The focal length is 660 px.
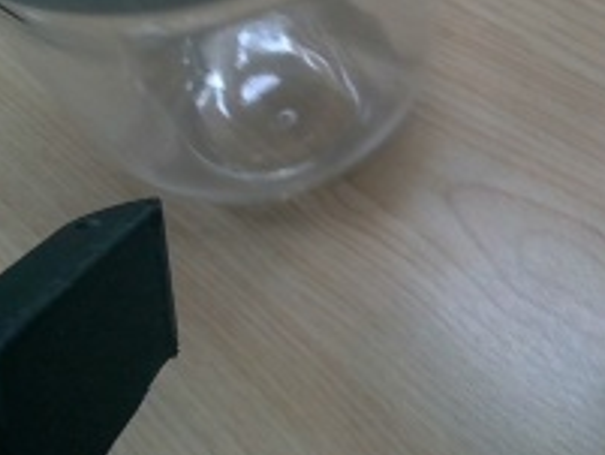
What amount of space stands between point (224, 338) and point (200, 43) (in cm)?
8.0

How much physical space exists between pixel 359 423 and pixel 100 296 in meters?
0.069

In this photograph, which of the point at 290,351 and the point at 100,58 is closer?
the point at 290,351

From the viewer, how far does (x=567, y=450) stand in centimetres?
11.9

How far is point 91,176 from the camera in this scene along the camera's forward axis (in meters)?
0.165

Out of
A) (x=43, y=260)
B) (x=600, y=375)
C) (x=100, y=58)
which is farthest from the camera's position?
(x=100, y=58)

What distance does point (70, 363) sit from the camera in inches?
2.85

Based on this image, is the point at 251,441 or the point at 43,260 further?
the point at 251,441

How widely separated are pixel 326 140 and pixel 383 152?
1.4 cm

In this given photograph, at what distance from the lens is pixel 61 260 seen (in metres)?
0.076

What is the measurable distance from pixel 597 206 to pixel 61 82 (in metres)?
0.136

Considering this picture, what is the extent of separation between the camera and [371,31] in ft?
0.553

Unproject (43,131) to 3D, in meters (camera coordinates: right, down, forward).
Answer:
(-0.062, -0.024, 0.173)

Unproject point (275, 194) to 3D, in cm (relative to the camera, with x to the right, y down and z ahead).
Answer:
(-0.5, -0.8, 15.1)

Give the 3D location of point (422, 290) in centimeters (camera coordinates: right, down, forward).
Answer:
(2.6, 1.3, 13.8)

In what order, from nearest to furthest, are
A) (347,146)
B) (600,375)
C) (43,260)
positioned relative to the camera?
1. (43,260)
2. (600,375)
3. (347,146)

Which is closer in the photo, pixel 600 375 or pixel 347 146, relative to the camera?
pixel 600 375

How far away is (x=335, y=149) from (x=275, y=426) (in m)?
0.061

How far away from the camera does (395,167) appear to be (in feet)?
0.495

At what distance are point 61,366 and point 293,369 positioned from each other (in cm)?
7.1

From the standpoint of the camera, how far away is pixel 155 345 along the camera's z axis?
0.289 ft

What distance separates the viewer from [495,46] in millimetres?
160

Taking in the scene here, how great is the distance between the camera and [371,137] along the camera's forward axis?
0.503 feet
